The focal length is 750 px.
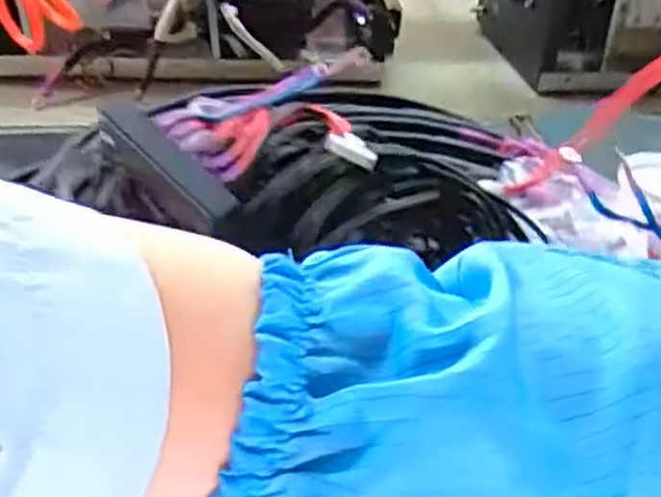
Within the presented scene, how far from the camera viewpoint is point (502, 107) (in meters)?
1.010

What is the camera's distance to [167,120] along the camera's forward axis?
1.485 ft

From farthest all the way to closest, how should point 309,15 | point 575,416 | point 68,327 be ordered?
1. point 309,15
2. point 575,416
3. point 68,327

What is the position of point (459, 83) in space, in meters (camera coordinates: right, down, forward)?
(0.177, -0.219, 1.026)

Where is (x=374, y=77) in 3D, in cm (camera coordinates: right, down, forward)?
(6.1, -22.0, 101.0)

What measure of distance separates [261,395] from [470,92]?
2.982 feet

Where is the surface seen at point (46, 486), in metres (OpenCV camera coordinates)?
(-0.053, 0.045, 0.144)

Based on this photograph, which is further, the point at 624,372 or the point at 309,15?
the point at 309,15

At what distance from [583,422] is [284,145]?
0.326 m

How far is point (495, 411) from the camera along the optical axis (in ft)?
0.513

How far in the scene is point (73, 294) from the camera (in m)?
0.154

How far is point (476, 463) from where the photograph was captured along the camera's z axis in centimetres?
15.6

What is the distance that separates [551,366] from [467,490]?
42 mm

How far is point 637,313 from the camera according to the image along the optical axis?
0.200m

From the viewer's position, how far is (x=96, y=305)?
0.156 metres

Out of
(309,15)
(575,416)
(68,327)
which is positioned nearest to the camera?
(68,327)

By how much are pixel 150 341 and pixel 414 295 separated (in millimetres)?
59

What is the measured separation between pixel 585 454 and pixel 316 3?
0.923 meters

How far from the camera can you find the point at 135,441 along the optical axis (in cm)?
15.4

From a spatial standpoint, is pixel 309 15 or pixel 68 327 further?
pixel 309 15

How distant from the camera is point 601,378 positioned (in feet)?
0.585

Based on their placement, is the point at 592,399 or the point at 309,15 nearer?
the point at 592,399

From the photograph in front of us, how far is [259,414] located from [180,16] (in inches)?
34.49
